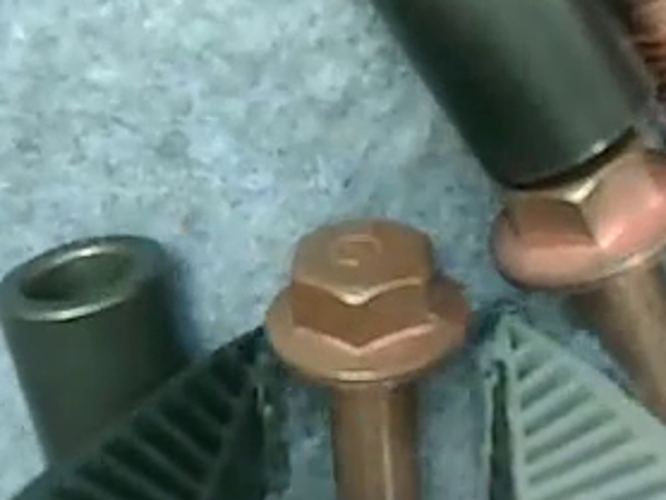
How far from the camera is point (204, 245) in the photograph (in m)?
0.116

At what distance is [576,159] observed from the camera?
0.093 meters

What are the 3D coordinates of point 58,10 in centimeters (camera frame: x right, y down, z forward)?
(-2.7, -2.4, 10.5)

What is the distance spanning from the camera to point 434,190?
11.2cm

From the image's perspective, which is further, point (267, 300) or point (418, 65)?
point (267, 300)

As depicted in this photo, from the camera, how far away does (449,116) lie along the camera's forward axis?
0.098 m

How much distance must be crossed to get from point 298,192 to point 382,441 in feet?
0.091

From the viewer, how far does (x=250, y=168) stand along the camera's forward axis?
0.112 metres

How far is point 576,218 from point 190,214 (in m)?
0.041

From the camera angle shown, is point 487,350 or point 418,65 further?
point 487,350

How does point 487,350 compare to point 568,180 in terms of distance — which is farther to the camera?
point 487,350

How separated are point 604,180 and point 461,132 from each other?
0.53 inches

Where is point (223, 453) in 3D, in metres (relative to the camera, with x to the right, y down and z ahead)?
(-0.011, 0.020, 0.109)

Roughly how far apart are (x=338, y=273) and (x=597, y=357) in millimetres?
33

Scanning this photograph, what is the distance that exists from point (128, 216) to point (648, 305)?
54 mm

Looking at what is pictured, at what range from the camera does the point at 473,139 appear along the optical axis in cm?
9.7

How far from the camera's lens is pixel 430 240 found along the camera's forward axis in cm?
11.1

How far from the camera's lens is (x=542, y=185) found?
98 mm

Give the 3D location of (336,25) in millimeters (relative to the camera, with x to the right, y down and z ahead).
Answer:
(0, -22, 105)

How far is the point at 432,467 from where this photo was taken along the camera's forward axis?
0.419ft

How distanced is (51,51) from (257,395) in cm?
4.1
